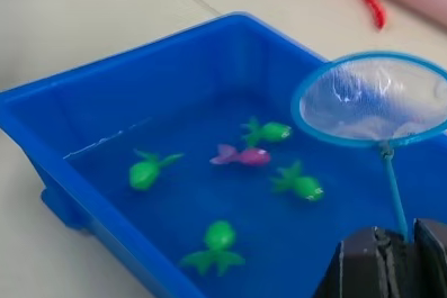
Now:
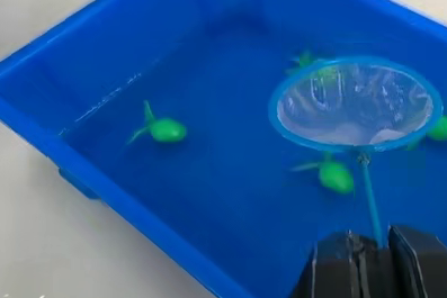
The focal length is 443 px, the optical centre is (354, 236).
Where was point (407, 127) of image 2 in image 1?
moved
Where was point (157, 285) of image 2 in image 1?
out of view
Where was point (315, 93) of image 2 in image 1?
moved
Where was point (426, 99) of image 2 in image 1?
moved
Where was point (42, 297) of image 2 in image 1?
out of view
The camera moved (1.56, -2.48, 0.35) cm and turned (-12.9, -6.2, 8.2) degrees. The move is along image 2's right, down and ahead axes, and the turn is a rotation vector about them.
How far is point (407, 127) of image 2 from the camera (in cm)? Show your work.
Same point in image 1: it moved, so can't triangulate
Estimated depth ~ 20.4 cm
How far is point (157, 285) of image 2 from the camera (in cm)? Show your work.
Same point in image 1: out of view, so can't triangulate
Estimated depth ~ 26.1 cm
